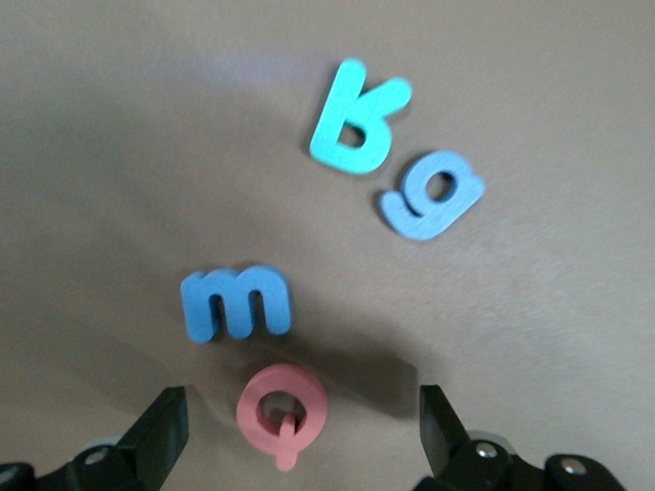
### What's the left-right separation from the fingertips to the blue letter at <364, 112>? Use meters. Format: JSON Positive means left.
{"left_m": -0.022}

